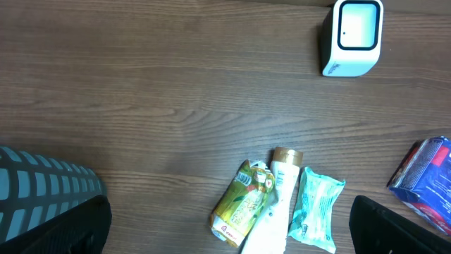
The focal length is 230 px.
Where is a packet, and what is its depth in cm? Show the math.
Pixel: (240, 207)
Opposite edges: (220, 238), (265, 165)
Size in pixels = √((265 - 220)² + (238 - 165)²) = 86 px
Real size ≈ 13.5 cm
Distance = focal length · real size / size in pixels = 230 · 13.5 / 86 = 36.1 cm
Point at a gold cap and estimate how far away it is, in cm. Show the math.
Pixel: (285, 155)
Opposite edges: (274, 152), (301, 159)
Size in pixels = √((301 - 274)² + (159 - 152)²) = 28 px
Real size ≈ 4.7 cm
Distance = focal length · real size / size in pixels = 230 · 4.7 / 28 = 38.6 cm
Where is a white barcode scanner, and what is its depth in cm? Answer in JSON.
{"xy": [351, 32], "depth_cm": 40.2}
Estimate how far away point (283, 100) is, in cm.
44.9
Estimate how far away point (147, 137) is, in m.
0.428
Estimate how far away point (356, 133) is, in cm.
43.8
